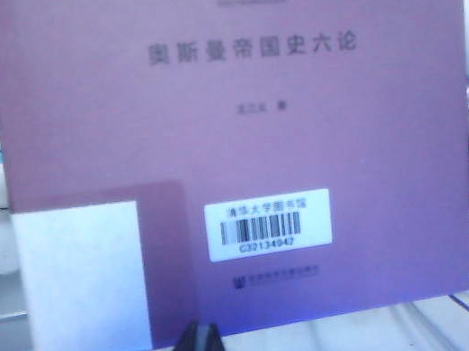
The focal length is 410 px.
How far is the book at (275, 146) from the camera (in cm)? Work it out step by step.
Actual size ≈ 13.9 cm
Edge pixels: (3, 157), (466, 139)
Apparent size = √((466 - 3)² + (157 - 139)²) = 463 px
Distance from the camera = focal length × actual size / apparent size = 410 × 13.9 / 463 = 12.3 cm
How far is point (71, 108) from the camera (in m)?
0.116
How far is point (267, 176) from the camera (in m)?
0.124
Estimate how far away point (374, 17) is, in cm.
12.6
